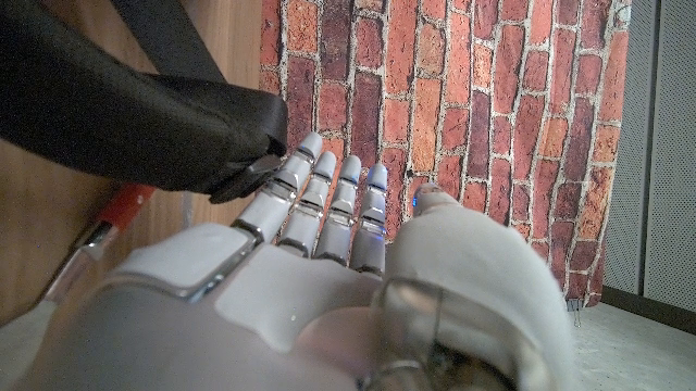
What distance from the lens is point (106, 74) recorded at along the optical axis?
0.063 meters

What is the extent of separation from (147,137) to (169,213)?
142mm

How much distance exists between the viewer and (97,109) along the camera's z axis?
0.065m

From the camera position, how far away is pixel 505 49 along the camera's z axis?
0.561m

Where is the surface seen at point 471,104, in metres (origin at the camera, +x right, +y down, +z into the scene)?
(0.272, -0.211, 0.553)

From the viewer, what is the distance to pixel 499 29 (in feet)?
1.822

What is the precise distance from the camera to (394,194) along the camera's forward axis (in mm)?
547

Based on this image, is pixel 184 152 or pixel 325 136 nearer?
pixel 184 152

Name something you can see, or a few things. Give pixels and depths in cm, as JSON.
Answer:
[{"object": "black strap", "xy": [129, 120], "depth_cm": 7.1}]

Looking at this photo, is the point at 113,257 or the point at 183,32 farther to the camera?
the point at 113,257

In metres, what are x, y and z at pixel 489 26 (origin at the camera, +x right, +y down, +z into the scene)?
(0.315, -0.376, 0.552)

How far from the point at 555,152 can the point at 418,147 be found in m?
0.363

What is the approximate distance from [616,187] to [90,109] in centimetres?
171.1

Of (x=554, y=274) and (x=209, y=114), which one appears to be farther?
(x=554, y=274)

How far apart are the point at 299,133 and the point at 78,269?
0.421 m

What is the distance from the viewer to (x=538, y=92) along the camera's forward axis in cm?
57.8

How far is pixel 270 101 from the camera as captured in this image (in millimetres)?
129

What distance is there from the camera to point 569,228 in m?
0.639
